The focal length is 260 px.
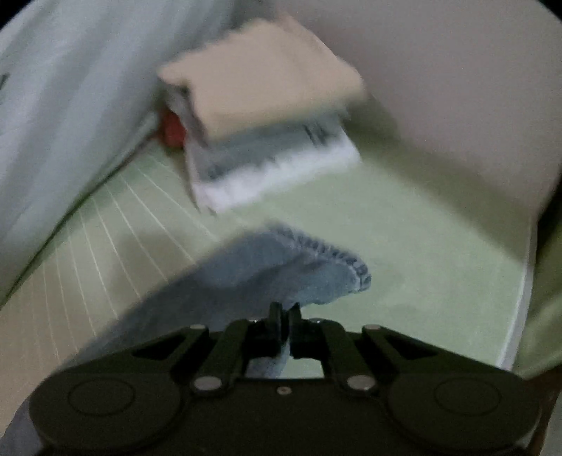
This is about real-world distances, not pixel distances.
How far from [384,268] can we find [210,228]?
200 millimetres

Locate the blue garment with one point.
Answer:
(281, 267)

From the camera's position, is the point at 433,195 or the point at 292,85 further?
the point at 433,195

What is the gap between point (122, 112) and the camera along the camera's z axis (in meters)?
0.330

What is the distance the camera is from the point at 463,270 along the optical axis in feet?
0.751

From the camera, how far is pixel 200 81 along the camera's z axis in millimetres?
227

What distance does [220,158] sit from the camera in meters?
0.265

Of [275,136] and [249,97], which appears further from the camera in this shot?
[275,136]

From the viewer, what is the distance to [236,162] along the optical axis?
0.929 feet

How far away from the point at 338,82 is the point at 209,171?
17.6 centimetres

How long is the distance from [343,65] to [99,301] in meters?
0.405

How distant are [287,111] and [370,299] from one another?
0.662 ft

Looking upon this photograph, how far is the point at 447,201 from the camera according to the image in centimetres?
29.6

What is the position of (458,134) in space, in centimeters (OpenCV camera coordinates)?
(25.0, -16.0, 29.5)

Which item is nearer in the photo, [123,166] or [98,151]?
[98,151]

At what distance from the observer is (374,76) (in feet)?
1.066

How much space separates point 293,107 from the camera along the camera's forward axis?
244 millimetres

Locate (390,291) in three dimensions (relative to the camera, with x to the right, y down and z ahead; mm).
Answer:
(96, 43, 226)
